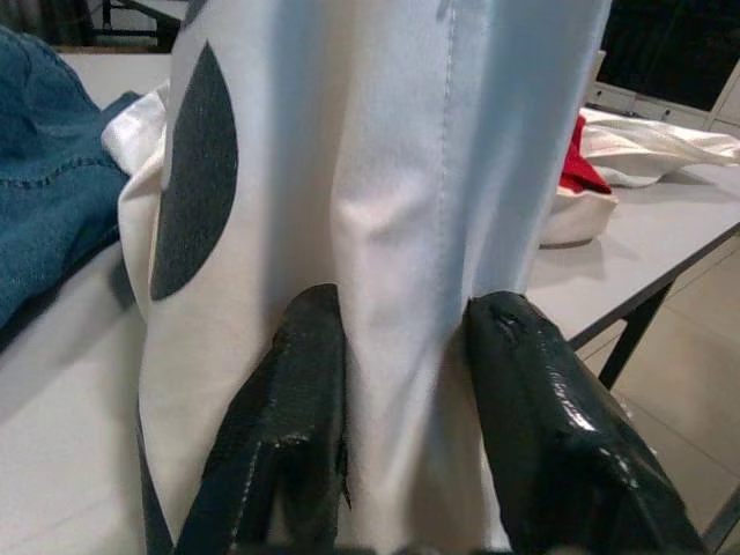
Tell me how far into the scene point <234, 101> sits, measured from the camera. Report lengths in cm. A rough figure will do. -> 9 centimeters
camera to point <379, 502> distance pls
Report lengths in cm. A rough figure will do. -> 8 centimeters
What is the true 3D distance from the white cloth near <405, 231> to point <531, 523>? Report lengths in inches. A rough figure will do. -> 2 inches
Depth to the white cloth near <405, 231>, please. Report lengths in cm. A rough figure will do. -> 8 centimeters
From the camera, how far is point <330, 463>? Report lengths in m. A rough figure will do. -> 0.06 meters
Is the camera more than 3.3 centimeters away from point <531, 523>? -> yes
